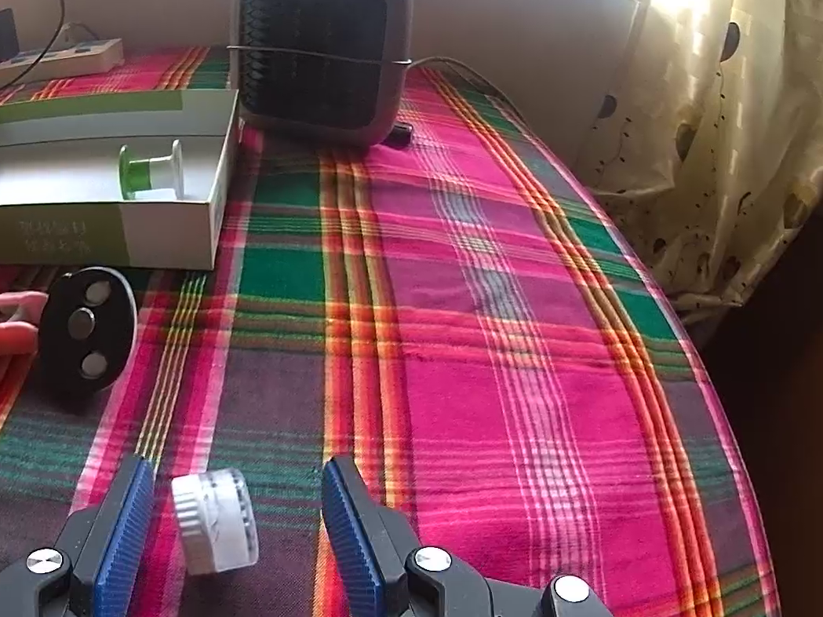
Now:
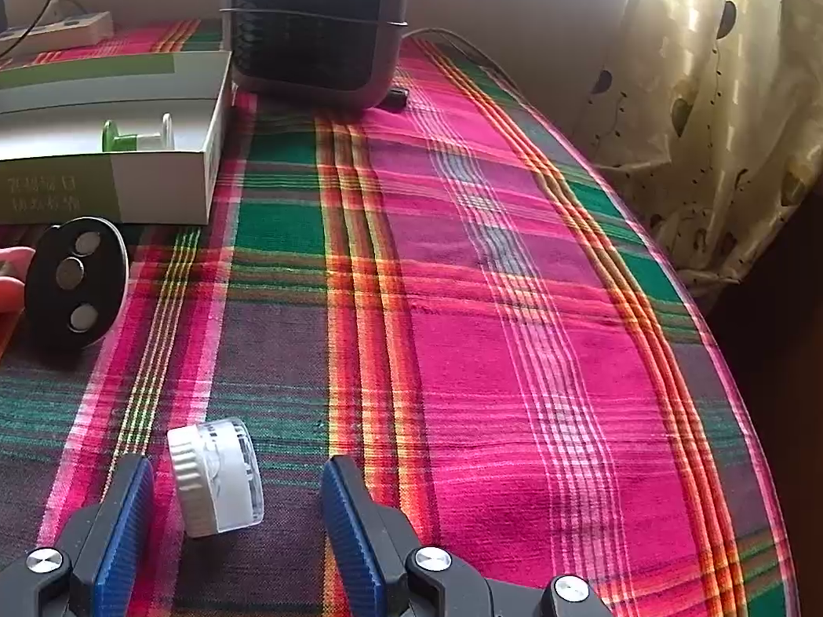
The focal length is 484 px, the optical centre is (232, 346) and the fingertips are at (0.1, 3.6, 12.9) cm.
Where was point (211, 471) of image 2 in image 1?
[211, 519]
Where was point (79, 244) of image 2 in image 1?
[90, 294]
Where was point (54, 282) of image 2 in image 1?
[66, 331]
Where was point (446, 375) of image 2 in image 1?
[436, 422]
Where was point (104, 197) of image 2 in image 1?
[113, 242]
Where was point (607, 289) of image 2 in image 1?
[601, 330]
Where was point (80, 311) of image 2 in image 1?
[91, 358]
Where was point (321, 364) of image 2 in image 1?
[317, 412]
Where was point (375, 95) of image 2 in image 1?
[379, 133]
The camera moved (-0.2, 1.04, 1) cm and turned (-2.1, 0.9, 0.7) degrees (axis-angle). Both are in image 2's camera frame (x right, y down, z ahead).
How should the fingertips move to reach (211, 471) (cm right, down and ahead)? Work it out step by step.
Same point in image 1: (211, 519)
Lens distortion: too large to triangulate
Depth ≈ 10.2 cm
Right of the camera = (x − centre x) × depth / focal length = (211 − 232) × 10.2 / 484 = -0.4 cm
Down from the camera = (y − centre y) × depth / focal length = (471 − 346) × 10.2 / 484 = 2.6 cm
From the fingertips = (right, down, depth) − fingertips = (-0.4, 2.6, 10.2) − (0.1, 3.6, 12.9) = (-0.5, -1.0, -2.7) cm
Between the fingers? maybe
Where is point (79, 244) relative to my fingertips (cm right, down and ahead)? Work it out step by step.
Same point in image 1: (90, 294)
Lens distortion: too large to triangulate
Depth ≈ 15.9 cm
Right of the camera ≈ -5.3 cm
Down from the camera ≈ -3.5 cm
From the fingertips = (right, down, depth) − fingertips = (-5.3, -3.5, 15.9) − (0.1, 3.6, 12.9) = (-5.4, -7.1, 3.0) cm
Between the fingers? no
